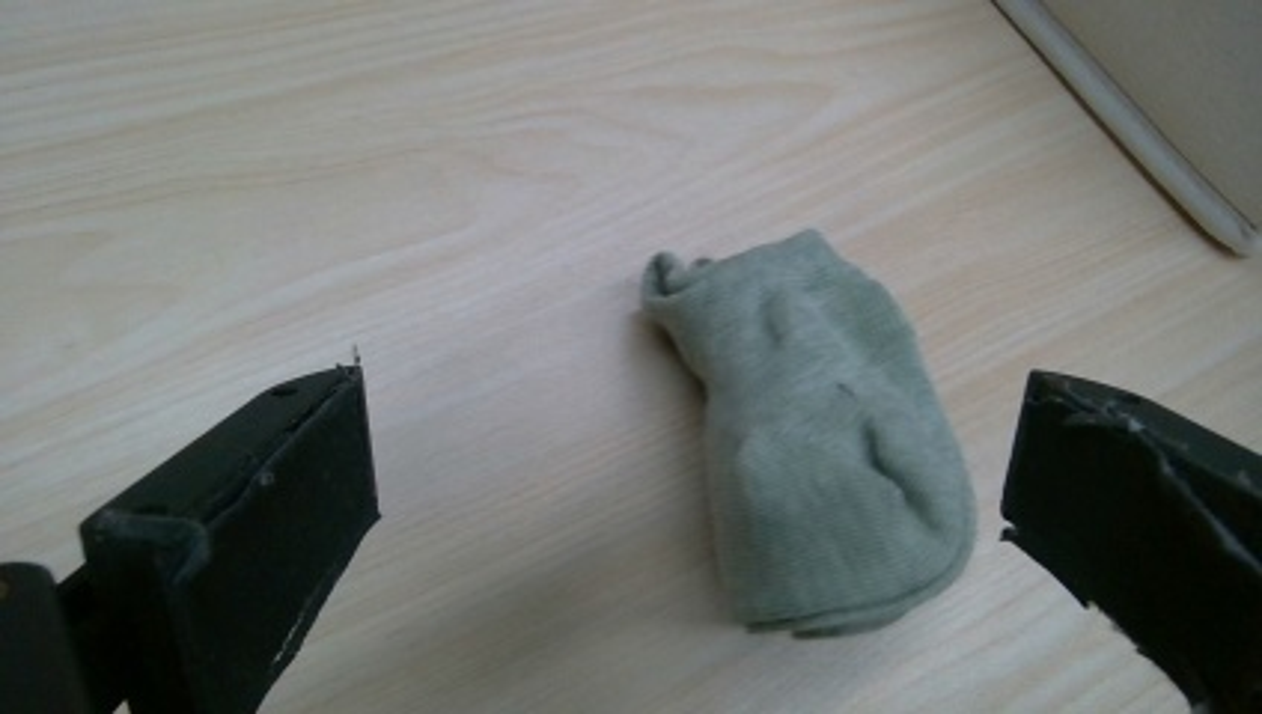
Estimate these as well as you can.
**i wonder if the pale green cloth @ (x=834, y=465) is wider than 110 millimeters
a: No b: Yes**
a

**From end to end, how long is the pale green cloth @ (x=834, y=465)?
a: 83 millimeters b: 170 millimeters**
a

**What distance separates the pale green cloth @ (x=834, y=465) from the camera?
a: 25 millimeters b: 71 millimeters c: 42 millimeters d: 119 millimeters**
d

